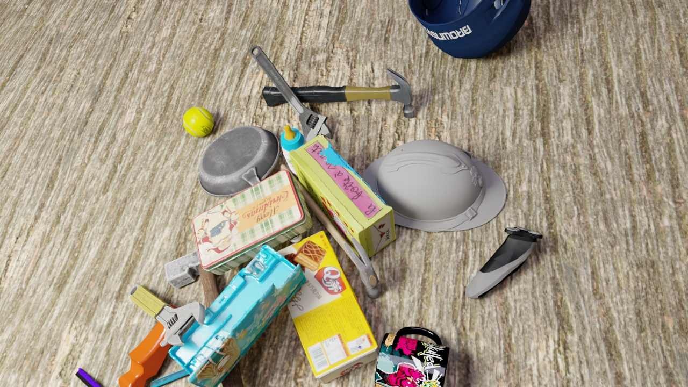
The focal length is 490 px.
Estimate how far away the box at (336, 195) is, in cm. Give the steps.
Opposite edges: (298, 147), (388, 244)
True span ≈ 24.1 cm
Span in the image = √((388 − 298)² + (244 − 147)²) = 132 px
Depth = focal length × true span / span in the image = 490 × 24.1 / 132 = 89.5 cm
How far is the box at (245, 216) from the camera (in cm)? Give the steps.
Opposite edges: (197, 249), (303, 196)
True span ≈ 20.9 cm
Span in the image = √((303 − 197)² + (249 − 196)²) = 119 px
Depth = focal length × true span / span in the image = 490 × 20.9 / 119 = 86.1 cm
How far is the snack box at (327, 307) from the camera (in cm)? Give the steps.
Opposite edges: (292, 244), (351, 371)
True span ≈ 23.6 cm
Span in the image = √((351 − 292)² + (371 − 244)²) = 140 px
Depth = focal length × true span / span in the image = 490 × 23.6 / 140 = 82.6 cm
